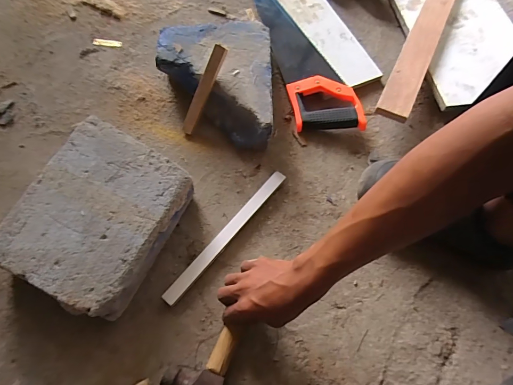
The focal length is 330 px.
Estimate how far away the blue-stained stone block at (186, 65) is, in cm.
60.1
